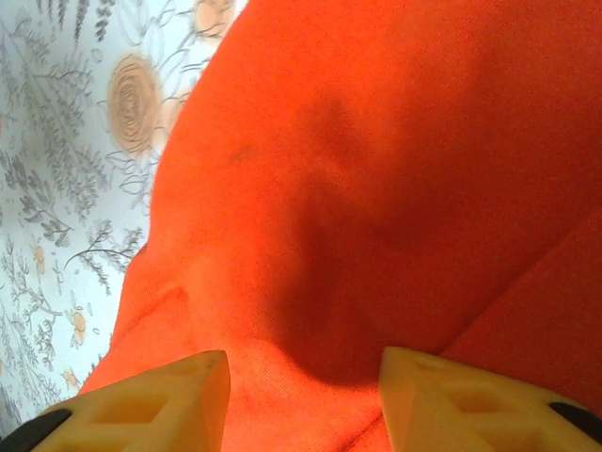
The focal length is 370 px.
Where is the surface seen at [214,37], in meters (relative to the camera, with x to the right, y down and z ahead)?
(-0.029, -0.062, 0.120)

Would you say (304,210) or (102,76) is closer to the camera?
(304,210)

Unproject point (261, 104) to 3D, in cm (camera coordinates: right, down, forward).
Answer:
(-1.2, -3.4, 10.4)

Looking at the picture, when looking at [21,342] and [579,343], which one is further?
[21,342]

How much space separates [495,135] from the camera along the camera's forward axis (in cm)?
7.4

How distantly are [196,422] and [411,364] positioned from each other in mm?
45

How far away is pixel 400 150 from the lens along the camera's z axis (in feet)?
0.273

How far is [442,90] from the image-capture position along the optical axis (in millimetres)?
78

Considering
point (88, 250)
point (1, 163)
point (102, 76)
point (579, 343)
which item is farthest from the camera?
point (1, 163)

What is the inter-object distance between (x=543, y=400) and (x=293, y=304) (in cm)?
5.9

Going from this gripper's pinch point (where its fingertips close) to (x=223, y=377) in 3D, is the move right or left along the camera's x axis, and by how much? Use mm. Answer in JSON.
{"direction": "left", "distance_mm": 20}

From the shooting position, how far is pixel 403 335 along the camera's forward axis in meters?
0.088

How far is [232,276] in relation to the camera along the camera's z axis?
4.35 inches

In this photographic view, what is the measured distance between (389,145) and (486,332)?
0.046m

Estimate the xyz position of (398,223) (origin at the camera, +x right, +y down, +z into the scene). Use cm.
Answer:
(2.2, 0.0, 8.6)

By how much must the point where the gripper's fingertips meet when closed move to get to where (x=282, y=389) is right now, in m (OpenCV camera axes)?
(-0.007, 0.010, 0.008)

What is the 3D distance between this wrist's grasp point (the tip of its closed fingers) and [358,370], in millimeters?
13

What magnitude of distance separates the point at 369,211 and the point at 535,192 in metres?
0.035

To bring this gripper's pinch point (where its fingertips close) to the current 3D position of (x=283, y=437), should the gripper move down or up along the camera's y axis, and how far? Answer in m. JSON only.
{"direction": "down", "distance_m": 0.027}

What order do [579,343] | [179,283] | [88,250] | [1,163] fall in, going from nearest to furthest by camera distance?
[579,343], [179,283], [88,250], [1,163]

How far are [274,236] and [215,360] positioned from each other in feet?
0.118

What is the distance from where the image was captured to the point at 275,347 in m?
0.102

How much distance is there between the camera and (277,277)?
0.102 m

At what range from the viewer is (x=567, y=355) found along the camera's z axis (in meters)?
0.070

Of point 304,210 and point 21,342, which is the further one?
point 21,342

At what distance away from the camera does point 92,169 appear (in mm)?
177
